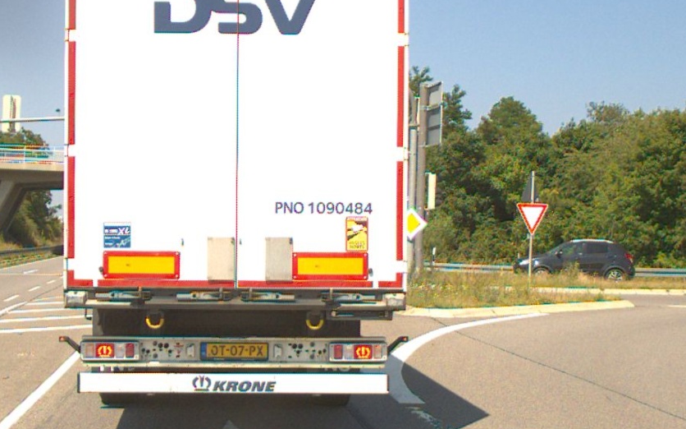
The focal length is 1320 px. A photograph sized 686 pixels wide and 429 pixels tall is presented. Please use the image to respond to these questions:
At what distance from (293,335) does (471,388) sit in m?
2.76

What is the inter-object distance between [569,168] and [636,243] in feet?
55.7

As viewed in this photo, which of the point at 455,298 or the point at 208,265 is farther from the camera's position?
the point at 455,298

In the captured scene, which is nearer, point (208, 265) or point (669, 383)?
point (208, 265)

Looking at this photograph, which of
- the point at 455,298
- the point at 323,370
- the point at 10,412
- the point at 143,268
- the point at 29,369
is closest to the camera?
the point at 143,268

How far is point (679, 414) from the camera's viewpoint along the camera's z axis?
12484mm

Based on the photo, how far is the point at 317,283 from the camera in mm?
9849

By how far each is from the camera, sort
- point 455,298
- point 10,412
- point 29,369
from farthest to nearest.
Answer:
1. point 455,298
2. point 29,369
3. point 10,412

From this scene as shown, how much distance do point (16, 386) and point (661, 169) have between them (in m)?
48.8

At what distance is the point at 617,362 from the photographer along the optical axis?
18.3 meters

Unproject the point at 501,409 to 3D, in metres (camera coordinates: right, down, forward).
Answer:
(1.48, 1.74, 12.55)

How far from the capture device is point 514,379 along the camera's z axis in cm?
1522

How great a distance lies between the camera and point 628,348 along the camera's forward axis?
69.1 feet

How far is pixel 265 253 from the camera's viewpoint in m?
10.2

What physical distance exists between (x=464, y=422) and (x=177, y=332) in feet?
9.84

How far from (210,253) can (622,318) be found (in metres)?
20.1

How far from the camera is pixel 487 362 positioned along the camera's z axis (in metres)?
17.3

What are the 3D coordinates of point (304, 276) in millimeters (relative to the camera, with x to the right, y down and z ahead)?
(-283, 439, 9802)

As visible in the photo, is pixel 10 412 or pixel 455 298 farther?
pixel 455 298

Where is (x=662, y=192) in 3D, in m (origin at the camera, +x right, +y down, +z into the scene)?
(13.87, -0.90, 59.02)

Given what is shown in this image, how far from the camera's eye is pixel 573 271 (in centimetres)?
4278

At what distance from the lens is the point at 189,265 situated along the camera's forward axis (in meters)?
10.1

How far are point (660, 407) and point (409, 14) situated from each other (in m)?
5.02
